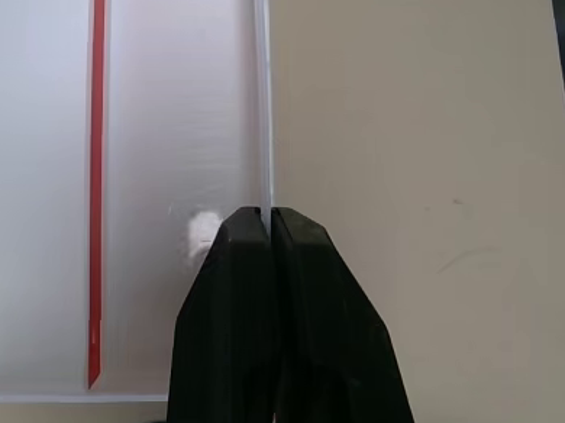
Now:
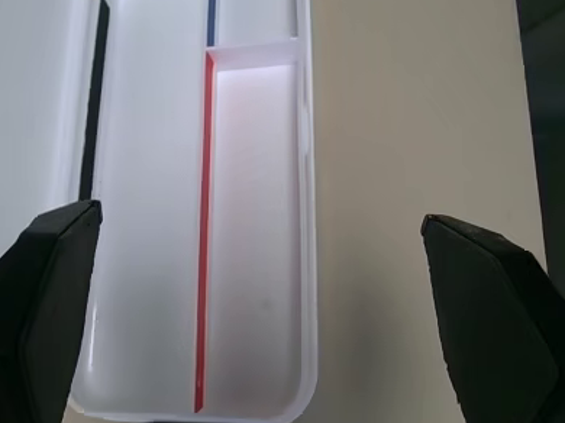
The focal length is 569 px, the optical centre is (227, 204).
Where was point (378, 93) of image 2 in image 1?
out of view
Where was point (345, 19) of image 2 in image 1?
out of view
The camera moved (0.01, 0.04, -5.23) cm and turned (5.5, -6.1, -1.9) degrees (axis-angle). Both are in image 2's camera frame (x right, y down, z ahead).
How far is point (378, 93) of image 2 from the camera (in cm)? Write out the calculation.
In image 1: out of view, so can't triangulate
Depth by eye ≈ 21.1 cm
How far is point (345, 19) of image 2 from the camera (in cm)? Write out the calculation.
In image 1: out of view, so can't triangulate
Depth by eye ≈ 22.2 cm
